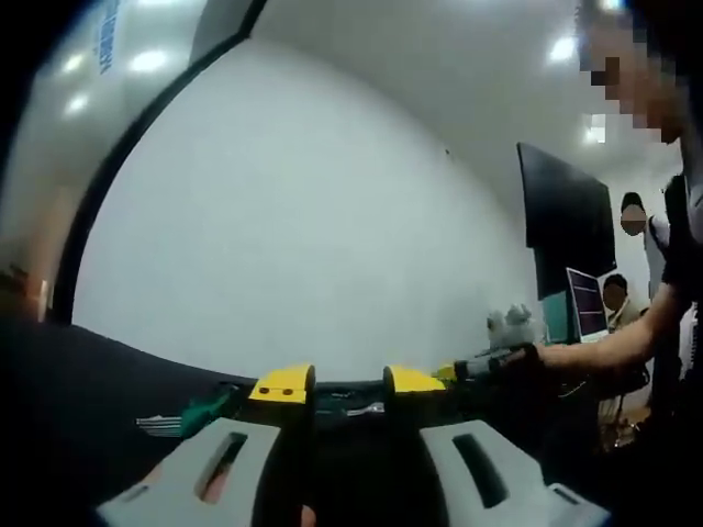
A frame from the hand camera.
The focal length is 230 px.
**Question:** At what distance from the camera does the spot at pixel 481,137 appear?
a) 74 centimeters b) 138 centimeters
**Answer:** b

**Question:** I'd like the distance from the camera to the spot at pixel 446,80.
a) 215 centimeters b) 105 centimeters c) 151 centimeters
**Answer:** b

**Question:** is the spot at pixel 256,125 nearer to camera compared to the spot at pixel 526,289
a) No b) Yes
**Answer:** b

